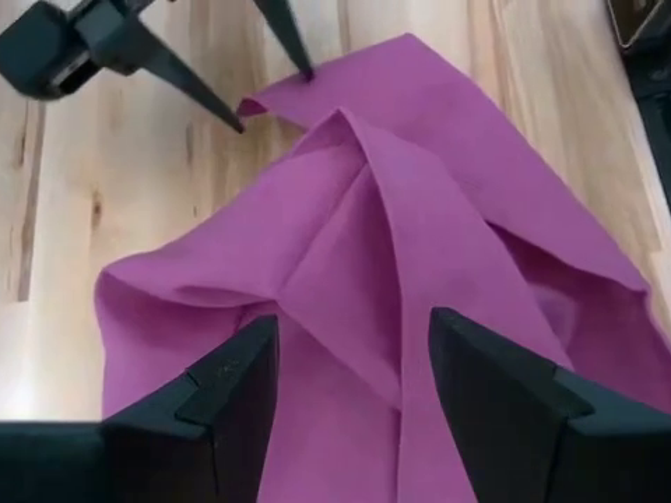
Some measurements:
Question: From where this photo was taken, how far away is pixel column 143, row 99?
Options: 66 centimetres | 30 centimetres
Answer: 30 centimetres

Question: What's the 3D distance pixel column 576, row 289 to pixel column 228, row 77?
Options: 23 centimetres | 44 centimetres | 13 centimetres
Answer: 23 centimetres

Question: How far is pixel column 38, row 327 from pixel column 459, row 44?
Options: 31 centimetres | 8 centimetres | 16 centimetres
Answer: 31 centimetres

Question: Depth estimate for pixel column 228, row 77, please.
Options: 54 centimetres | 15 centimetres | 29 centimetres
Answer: 29 centimetres

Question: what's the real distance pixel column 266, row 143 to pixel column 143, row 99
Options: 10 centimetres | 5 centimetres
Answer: 10 centimetres

